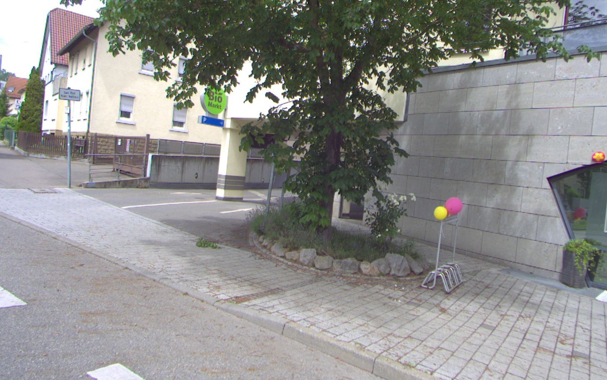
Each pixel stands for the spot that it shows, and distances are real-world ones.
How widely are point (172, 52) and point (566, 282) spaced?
7.81 meters

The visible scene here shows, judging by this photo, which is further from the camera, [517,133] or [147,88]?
[147,88]

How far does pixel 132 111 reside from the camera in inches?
1011

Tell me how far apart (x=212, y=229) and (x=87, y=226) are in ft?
8.12

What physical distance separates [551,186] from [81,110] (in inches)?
1062

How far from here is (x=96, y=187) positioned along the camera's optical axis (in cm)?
1367

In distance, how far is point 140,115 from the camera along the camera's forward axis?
25952 mm

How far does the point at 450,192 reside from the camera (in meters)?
9.82

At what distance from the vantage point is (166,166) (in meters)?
16.9

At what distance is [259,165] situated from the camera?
81.0 feet

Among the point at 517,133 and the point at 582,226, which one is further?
the point at 517,133

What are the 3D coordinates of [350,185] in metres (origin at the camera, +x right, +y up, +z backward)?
(0.76, 0.07, -6.82)

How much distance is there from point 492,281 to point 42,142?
25052 millimetres

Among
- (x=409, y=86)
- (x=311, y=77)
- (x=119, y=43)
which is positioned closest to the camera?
(x=119, y=43)

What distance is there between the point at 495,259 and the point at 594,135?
299cm

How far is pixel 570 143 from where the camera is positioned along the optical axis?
25.9 ft

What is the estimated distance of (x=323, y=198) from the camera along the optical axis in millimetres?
7115

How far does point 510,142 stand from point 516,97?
927 millimetres

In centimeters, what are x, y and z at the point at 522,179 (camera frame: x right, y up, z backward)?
(448, 21, -851)

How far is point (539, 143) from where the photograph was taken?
27.1 feet

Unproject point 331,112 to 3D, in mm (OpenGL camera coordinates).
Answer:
(474, 1276, -7087)

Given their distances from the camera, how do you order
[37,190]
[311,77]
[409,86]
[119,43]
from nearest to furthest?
[119,43], [409,86], [311,77], [37,190]
